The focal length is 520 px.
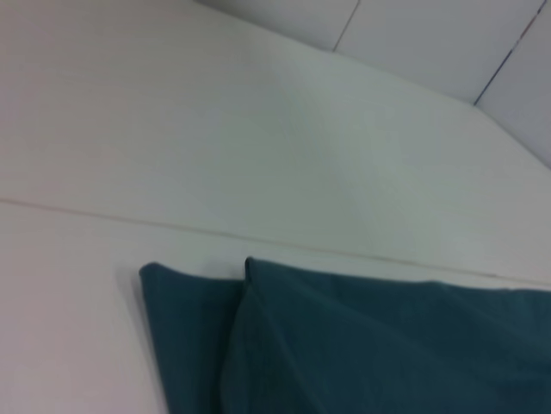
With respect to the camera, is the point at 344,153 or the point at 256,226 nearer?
the point at 256,226

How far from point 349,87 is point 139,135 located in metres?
0.481

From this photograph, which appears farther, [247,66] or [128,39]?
[247,66]

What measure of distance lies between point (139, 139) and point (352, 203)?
20.9 centimetres

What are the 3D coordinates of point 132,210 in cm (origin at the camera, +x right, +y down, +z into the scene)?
(-9.3, -0.1, 35.3)

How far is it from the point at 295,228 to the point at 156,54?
0.295m

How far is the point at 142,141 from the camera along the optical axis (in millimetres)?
431

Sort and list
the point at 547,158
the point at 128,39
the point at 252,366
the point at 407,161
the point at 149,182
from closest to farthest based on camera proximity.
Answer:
1. the point at 252,366
2. the point at 149,182
3. the point at 128,39
4. the point at 407,161
5. the point at 547,158

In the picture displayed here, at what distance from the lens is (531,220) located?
0.705 metres

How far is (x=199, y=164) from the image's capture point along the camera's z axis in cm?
44.0

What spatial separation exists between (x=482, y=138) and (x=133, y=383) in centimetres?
85.9

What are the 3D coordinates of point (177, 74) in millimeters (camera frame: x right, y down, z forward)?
(-100, -149, 574)

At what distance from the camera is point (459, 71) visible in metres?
1.098

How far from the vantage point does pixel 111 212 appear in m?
0.342

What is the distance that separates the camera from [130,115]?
0.458 meters

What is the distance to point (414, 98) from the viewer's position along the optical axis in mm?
966

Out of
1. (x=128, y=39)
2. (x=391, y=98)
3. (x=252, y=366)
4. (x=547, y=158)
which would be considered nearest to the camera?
(x=252, y=366)

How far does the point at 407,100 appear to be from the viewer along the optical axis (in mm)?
934

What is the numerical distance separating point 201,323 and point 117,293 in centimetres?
4.9

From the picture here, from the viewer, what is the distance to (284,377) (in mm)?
285

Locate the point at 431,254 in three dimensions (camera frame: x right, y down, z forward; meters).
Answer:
(0.152, 0.041, 0.493)

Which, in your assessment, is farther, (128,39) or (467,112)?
(467,112)

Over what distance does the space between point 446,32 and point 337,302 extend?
83.7 cm
